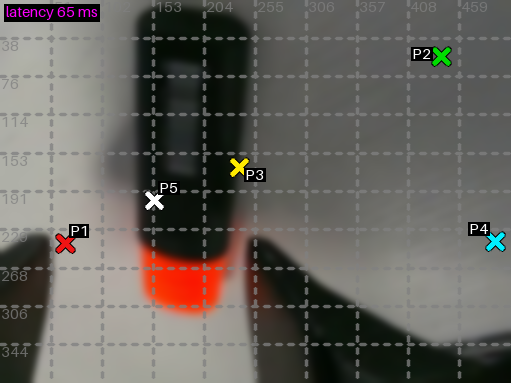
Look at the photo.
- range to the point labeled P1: 20.5cm
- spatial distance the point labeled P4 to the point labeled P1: 13.8cm
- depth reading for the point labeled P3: 16.0cm
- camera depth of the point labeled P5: 15.2cm
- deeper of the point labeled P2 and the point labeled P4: The point labeled P4
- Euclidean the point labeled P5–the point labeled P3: 2.5cm
